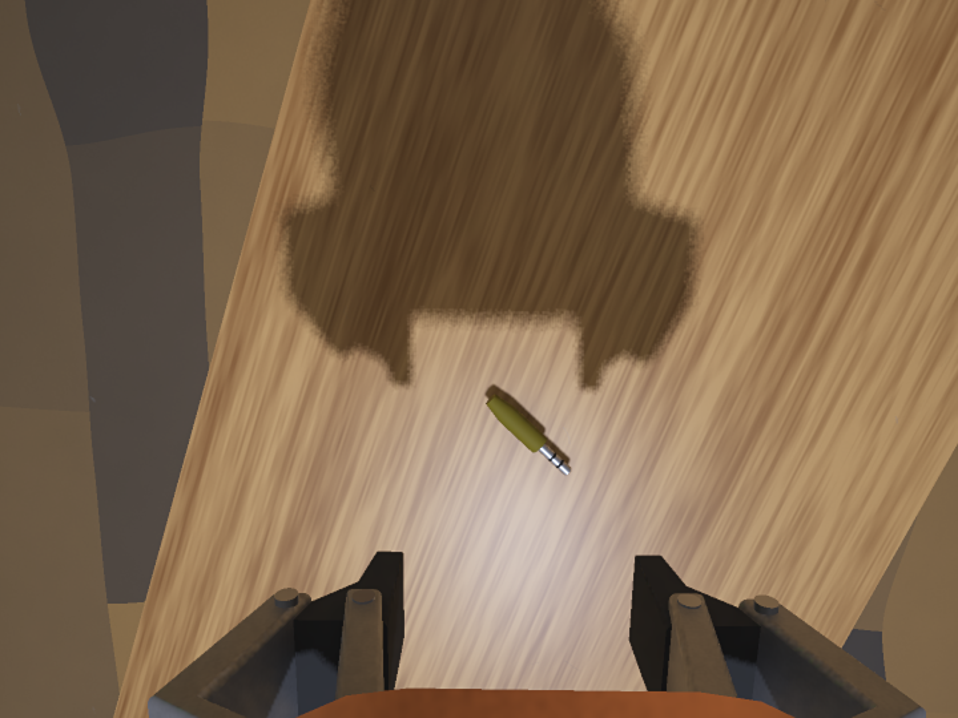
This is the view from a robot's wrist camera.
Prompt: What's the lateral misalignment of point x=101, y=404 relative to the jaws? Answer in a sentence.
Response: My estimate is 5 inches left.

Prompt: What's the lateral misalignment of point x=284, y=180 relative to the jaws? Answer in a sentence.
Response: My estimate is 3 inches left.

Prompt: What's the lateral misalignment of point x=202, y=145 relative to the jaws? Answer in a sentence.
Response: My estimate is 4 inches left.

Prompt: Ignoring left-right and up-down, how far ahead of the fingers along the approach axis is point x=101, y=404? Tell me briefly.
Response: 3 inches forward.

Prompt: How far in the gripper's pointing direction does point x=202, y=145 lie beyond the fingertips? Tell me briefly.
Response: 3 inches forward.

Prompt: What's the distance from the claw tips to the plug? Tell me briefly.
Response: About 3 inches from the plug.

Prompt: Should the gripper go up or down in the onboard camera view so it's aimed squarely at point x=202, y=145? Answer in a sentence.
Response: The answer is up.

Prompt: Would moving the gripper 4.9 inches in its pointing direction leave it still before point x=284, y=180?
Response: No

